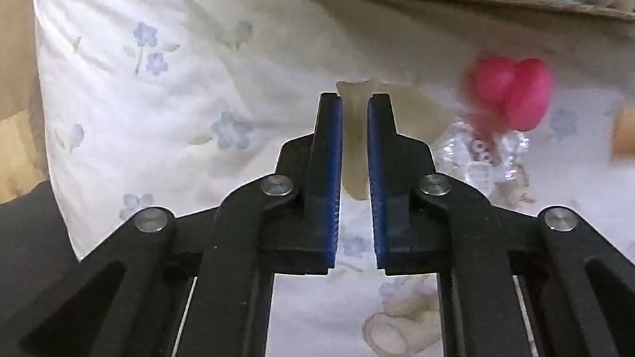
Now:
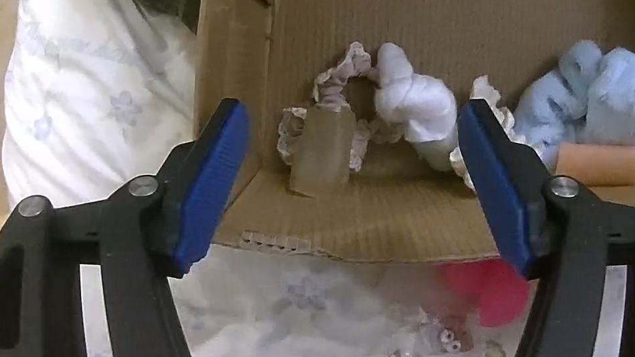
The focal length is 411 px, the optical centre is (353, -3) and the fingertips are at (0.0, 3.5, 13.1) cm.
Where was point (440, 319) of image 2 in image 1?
[473, 126]
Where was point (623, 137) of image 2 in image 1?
out of view
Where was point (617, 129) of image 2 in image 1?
out of view
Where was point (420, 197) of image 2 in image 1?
out of view
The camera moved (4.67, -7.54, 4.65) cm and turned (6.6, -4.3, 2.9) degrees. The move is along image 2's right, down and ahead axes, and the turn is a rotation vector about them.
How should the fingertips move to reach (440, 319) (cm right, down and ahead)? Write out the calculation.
In image 1: (473, 126)
Lens distortion: too large to triangulate
Depth ≈ 17.2 cm
Right of the camera ≈ 4.9 cm
Down from the camera ≈ 17.9 cm
Offset = (right, down, depth) - fingertips = (4.9, 17.9, 17.2) - (0.0, 3.5, 13.1) = (4.9, 14.4, 4.1) cm
If I closed now, would that point be between the fingertips? no
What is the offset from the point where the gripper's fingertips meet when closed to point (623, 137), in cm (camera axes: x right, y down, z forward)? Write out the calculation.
In image 1: out of view, so can't triangulate
Depth ≈ 17.6 cm
Right of the camera ≈ 14.5 cm
Down from the camera ≈ 7.5 cm
Offset = (right, down, depth) - fingertips = (14.5, 7.5, 17.6) - (0.0, 3.5, 13.1) = (14.5, 4.0, 4.5) cm
If I closed now, would that point be between the fingertips? no
